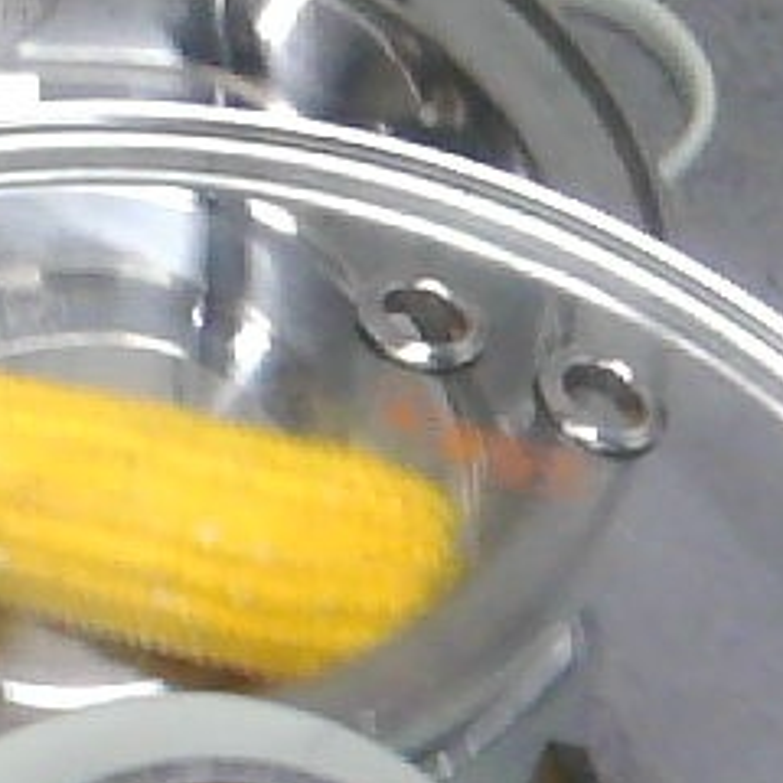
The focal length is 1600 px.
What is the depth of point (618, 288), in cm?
19.7
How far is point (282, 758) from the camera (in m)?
0.12
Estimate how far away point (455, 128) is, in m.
0.36
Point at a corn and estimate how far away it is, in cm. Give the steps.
Position in the image: (168, 530)
Opposite edges: (19, 609), (70, 386)
Apparent size = √((70 - 19)² + (609 - 386)²) = 229 px
True size ≈ 3.9 cm
Depth = focal length × true size / apparent size = 1600 × 3.9 / 229 = 27.2 cm
